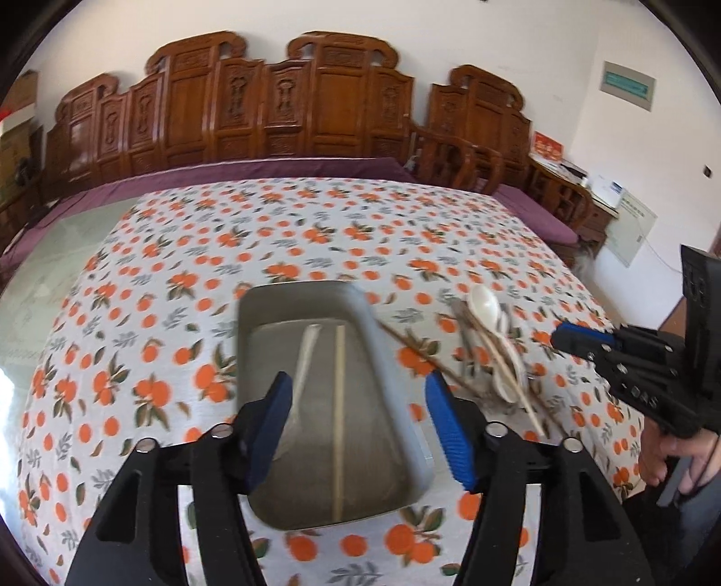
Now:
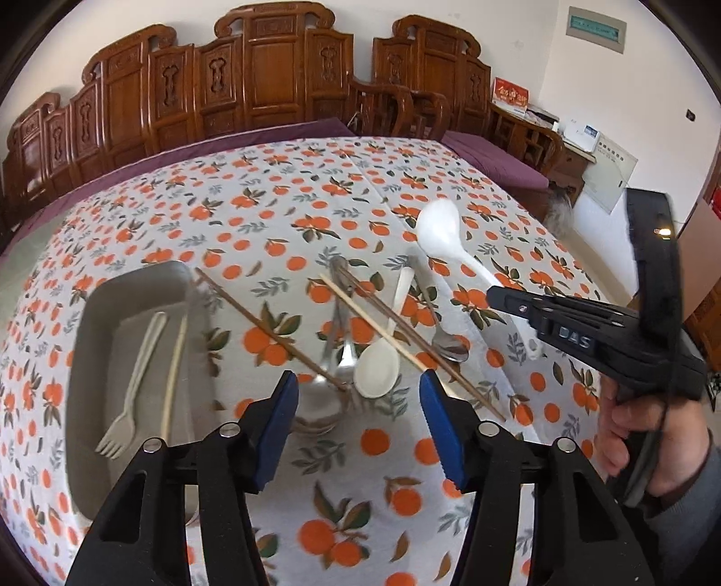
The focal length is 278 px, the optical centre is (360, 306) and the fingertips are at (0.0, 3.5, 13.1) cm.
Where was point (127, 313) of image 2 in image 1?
[269, 320]
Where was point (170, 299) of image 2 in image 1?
[321, 313]
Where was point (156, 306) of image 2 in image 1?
[304, 318]
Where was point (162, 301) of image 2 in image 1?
[312, 314]
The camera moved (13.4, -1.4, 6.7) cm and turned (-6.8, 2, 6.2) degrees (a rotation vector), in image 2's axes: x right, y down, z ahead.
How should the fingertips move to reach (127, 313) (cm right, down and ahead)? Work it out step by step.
Match in image 1: (269, 320)
Lens distortion: too large to triangulate
Estimated depth ≈ 21.0 cm
Right of the camera ≈ -23.9 cm
Down from the camera ≈ 0.7 cm
From the fingertips = (right, down, depth) - fingertips = (-23.9, 0.7, 21.0) - (0.0, 3.5, 13.1) = (-23.9, -2.8, 7.9) cm
Would the fingertips close on that exact spot? no
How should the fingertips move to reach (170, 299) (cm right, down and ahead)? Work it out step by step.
Match in image 1: (321, 313)
Lens distortion: too large to triangulate
Estimated depth ≈ 22.6 cm
Right of the camera ≈ -18.6 cm
Down from the camera ≈ -0.7 cm
From the fingertips = (right, down, depth) - fingertips = (-18.6, -0.7, 22.6) - (0.0, 3.5, 13.1) = (-18.6, -4.2, 9.5) cm
Would the fingertips close on that exact spot? no
